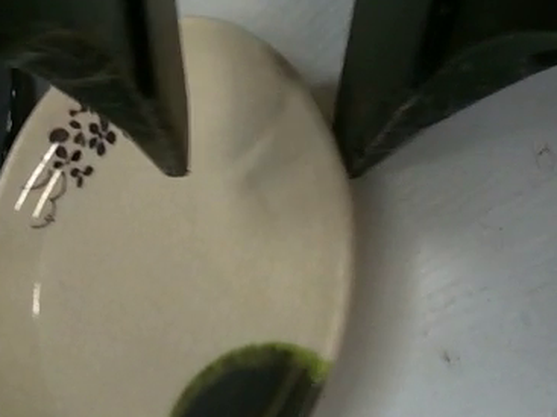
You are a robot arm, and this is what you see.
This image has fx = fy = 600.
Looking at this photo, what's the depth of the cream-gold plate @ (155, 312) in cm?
17.9 centimetres

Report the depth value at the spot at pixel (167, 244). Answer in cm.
18.2 centimetres

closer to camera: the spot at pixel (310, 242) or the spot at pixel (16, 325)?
the spot at pixel (310, 242)

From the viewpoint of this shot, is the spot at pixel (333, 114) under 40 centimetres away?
yes

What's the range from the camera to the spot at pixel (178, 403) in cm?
16.5 centimetres

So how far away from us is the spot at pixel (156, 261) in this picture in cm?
18.3 centimetres

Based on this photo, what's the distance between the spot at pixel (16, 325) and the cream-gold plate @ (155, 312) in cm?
6.5 centimetres

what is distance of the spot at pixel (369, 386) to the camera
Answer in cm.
13.6 centimetres

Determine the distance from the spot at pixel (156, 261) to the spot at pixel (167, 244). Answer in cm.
0.6 centimetres

